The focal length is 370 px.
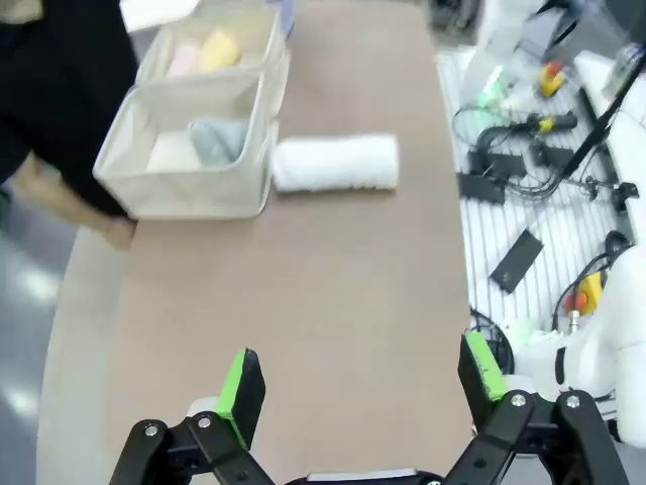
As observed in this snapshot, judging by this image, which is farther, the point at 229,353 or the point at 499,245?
the point at 499,245

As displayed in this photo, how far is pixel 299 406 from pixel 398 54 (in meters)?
0.780

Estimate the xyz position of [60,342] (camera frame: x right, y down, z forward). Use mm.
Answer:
(-1287, 469, 1444)

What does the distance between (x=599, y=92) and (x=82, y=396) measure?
2302 millimetres

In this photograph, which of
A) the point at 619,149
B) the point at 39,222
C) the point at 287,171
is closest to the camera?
the point at 287,171

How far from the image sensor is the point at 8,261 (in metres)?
1.667

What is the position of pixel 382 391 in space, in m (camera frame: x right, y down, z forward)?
(0.089, 0.210, 0.500)

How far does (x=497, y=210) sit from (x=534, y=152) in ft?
0.744

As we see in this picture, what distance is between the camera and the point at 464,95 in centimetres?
91.1

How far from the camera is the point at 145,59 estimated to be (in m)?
0.643

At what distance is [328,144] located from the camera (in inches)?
23.39

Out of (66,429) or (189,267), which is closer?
(189,267)

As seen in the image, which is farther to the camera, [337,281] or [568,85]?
[568,85]

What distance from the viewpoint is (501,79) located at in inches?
32.86

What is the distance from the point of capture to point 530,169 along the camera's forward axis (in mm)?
801

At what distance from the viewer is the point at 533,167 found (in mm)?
802

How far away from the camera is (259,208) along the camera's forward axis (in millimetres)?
626

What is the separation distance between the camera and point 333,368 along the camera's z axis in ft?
1.704

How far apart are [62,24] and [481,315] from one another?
0.981 m

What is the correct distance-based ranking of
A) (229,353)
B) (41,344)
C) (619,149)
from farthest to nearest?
(41,344) > (619,149) > (229,353)

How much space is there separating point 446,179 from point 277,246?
328 millimetres

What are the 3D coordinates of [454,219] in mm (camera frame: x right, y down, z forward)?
(231, -47, 603)

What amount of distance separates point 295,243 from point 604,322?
0.484m
